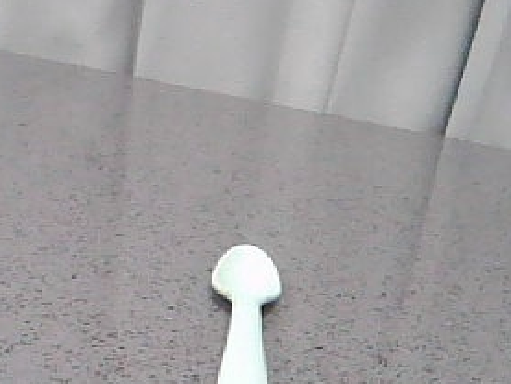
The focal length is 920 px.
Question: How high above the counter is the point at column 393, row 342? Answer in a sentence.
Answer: Its height is 0.0 inches.

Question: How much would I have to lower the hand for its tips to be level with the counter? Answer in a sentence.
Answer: The tips are 4.3 inches up.

